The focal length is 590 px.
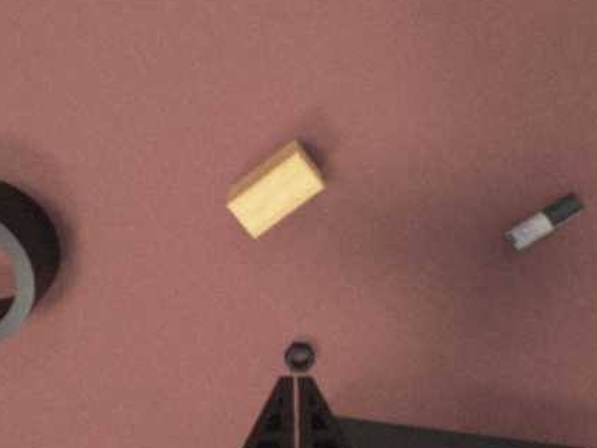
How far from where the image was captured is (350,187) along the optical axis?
0.384 meters

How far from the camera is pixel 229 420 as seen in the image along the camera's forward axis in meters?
0.439

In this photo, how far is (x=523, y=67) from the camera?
36.4cm

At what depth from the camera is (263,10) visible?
0.345m

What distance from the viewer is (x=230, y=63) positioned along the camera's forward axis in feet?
1.160

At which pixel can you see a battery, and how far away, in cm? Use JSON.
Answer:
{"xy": [544, 221], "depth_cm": 38.5}

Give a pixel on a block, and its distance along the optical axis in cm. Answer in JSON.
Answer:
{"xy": [274, 189], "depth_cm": 34.1}

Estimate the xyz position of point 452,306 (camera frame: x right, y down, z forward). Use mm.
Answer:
(108, 58, 417)

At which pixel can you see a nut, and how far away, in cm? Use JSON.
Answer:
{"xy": [299, 364], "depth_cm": 42.1}

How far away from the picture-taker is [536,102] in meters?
0.372

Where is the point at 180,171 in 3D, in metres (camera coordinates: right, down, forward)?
(-0.074, -0.033, 0.374)

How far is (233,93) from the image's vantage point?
35.9 centimetres

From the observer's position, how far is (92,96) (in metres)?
0.355
